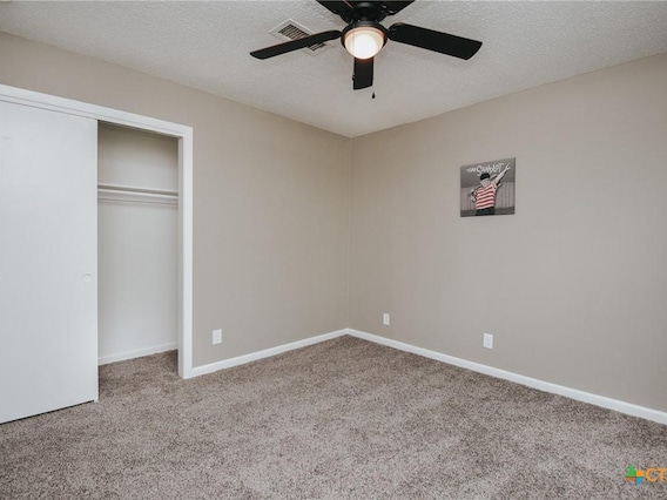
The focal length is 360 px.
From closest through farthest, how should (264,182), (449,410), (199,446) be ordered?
(199,446) < (449,410) < (264,182)

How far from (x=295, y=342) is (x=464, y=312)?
6.01 feet

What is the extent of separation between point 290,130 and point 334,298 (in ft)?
6.60

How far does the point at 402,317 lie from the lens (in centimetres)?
399

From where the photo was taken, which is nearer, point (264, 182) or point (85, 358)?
point (85, 358)

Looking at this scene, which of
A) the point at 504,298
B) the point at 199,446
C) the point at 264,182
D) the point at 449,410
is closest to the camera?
the point at 199,446

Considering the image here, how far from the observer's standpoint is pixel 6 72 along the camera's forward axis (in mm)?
2397

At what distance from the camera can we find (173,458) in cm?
206

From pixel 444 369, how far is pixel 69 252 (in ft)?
10.5

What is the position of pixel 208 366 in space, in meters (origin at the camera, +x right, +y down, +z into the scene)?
(-1.13, 1.06, 3.31)

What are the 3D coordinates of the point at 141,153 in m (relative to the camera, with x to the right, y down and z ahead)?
(-1.89, -0.96, 3.65)

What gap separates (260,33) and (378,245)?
255 centimetres

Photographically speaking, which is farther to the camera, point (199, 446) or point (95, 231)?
point (95, 231)

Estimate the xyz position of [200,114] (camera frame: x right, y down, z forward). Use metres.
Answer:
(-1.17, -1.20, 3.23)

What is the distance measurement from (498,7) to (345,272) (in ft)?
10.4

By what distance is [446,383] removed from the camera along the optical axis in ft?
10.0

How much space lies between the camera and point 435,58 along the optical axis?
2.49m

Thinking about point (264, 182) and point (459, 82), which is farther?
point (264, 182)

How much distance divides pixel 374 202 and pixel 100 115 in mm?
2725

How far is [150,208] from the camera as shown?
3.78 metres

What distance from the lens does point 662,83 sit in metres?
2.34

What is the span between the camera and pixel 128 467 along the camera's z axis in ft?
6.51

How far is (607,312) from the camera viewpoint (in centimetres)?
258
